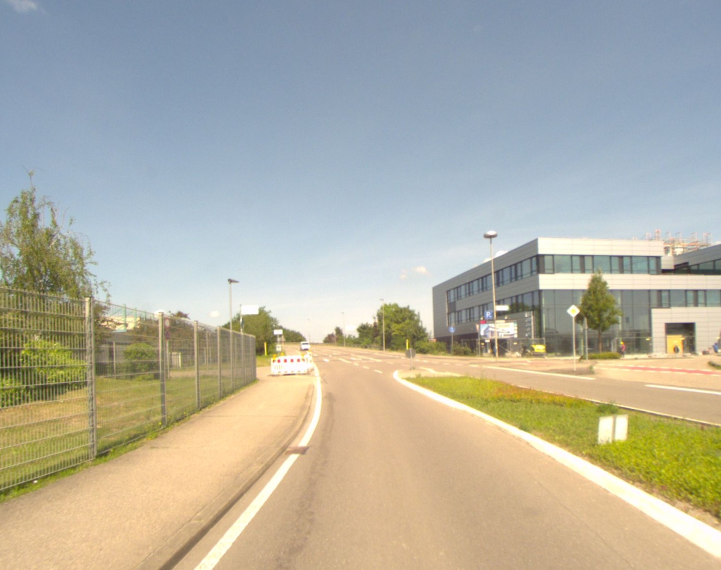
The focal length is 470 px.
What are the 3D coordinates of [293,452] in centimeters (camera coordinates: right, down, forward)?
(-110, 277, 744)

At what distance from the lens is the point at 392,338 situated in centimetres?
7500

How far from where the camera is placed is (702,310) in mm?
59916

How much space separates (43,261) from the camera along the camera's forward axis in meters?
18.9

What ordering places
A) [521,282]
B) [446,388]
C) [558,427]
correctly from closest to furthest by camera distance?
[558,427] < [446,388] < [521,282]

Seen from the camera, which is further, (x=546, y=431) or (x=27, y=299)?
(x=27, y=299)

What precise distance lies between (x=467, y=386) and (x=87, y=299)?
16.4 m

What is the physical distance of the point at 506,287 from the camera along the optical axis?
65.8m

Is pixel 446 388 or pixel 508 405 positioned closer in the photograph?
pixel 508 405

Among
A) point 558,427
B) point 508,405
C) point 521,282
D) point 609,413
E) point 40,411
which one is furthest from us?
point 521,282

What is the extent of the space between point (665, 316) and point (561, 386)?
175ft

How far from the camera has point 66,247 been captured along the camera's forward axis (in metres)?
20.8

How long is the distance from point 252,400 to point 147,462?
7.66 metres

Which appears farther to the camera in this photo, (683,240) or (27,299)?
(683,240)

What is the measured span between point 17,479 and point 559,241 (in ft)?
199

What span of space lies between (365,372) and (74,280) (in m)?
15.4

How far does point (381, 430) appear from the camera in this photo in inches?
362

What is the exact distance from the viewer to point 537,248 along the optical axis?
58.2 metres

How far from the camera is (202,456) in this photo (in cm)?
668

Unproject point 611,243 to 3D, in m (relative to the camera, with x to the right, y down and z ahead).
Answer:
(31.71, -4.94, 59.07)

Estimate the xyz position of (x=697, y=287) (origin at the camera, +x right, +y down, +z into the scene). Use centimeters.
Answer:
(4414, 51, 6010)

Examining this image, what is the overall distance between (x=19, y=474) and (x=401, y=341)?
211 feet

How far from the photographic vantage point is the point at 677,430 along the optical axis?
7679 mm
